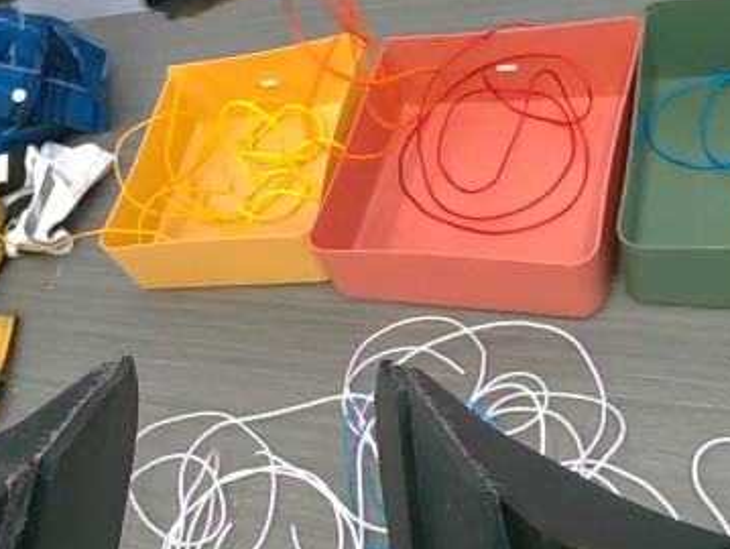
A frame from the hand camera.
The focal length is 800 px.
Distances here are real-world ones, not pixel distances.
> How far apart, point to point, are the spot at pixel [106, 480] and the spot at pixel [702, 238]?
Roughly 461 mm in a straight line.
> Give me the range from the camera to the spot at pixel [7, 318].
It's 644 mm away.
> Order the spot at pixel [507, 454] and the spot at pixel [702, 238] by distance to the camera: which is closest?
The spot at pixel [507, 454].
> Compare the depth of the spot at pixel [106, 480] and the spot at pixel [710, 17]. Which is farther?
I think the spot at pixel [710, 17].
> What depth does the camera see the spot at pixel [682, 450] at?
Roughly 436 mm.
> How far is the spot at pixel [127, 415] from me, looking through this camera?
It's roughly 134 mm from the lens.
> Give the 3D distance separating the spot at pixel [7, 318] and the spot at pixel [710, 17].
571 mm
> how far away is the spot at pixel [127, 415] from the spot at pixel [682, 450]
~372 mm
